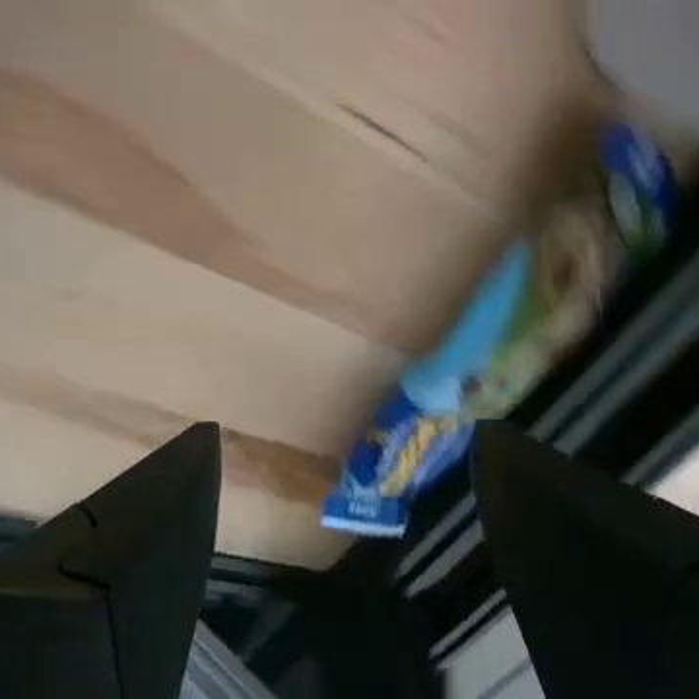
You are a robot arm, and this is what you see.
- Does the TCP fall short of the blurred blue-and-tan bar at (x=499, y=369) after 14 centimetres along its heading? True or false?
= False.
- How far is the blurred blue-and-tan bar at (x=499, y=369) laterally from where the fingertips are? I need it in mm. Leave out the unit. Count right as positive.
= 49
